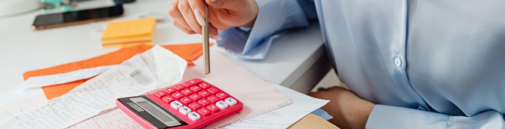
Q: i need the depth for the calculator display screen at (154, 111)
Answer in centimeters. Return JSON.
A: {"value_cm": 56.8}
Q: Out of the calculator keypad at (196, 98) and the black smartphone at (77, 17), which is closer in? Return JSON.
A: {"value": "calculator keypad"}
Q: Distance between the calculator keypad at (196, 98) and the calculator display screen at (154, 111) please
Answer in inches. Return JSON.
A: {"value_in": 1.8}
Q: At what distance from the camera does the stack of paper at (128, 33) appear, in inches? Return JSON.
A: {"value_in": 31.0}
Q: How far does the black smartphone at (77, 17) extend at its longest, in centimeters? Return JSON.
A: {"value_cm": 14.3}
